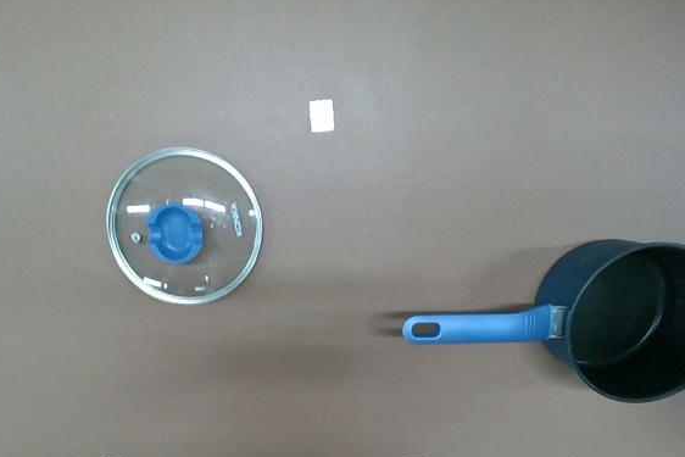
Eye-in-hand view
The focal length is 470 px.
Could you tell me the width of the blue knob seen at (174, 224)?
The estimated width of the blue knob seen at (174, 224) is 53 millimeters.

